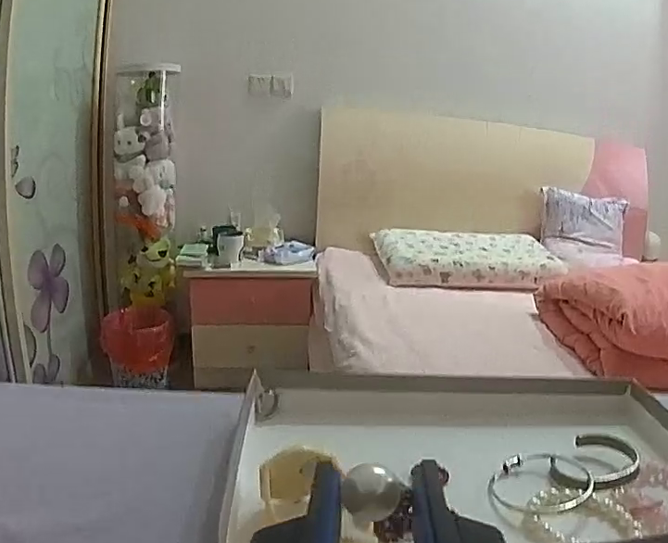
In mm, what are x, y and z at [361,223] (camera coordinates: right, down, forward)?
(108, -189, 2240)

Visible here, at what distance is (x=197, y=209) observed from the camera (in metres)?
2.25

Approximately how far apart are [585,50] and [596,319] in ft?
4.94

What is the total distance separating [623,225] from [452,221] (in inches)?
29.91

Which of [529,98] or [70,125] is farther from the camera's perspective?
[529,98]

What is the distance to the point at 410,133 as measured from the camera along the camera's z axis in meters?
2.19

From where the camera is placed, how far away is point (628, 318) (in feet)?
3.79

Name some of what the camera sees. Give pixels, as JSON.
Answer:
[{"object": "open silver cuff bangle", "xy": [607, 460]}, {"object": "small ring", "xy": [269, 404]}]

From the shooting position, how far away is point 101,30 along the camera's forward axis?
77.49 inches

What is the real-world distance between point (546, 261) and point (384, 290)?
0.61 meters

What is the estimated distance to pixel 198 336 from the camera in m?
2.00

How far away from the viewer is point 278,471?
1.007 feet

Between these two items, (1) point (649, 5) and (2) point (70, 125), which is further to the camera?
(1) point (649, 5)

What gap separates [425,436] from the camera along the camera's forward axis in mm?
408

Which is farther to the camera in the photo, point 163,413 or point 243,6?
point 243,6

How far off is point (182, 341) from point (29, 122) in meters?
1.03

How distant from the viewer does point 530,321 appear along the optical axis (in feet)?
5.29

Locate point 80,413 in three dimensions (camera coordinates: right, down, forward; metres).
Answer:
(-0.206, 0.108, 0.415)
